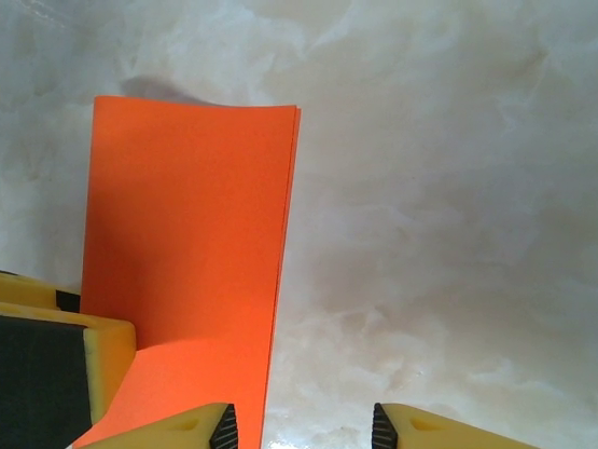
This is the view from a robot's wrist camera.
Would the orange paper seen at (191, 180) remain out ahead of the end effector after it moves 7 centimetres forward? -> Yes
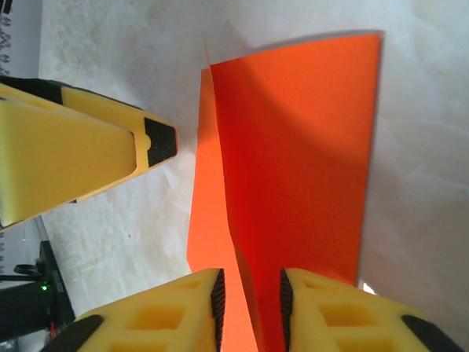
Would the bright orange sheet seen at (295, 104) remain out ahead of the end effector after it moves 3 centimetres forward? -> Yes
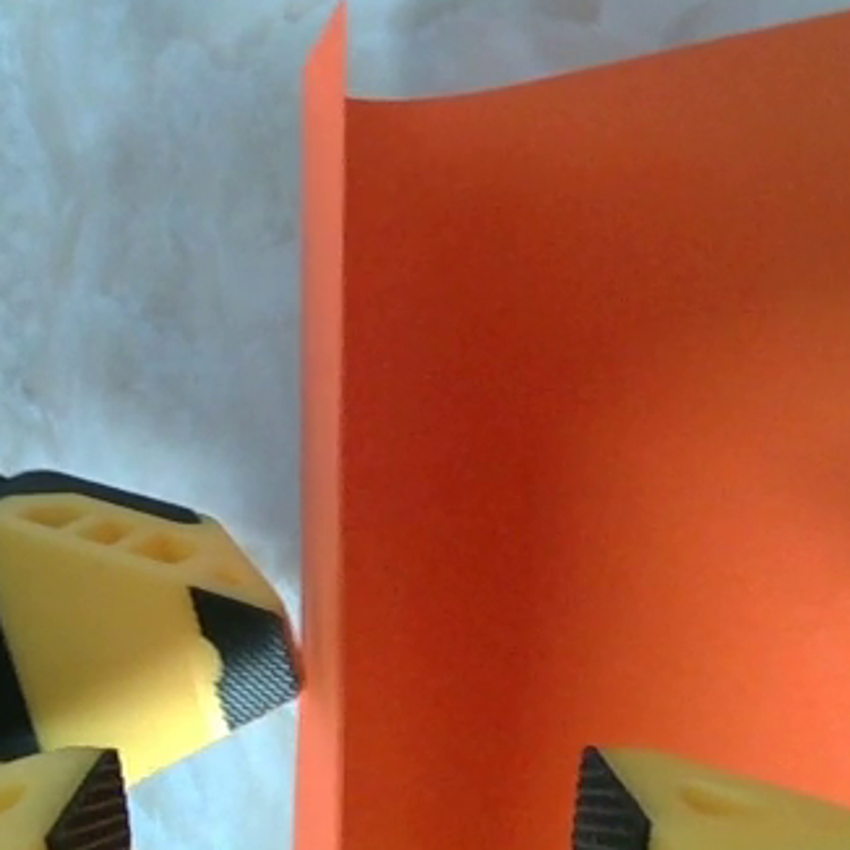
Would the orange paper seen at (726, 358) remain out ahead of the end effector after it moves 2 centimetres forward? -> Yes
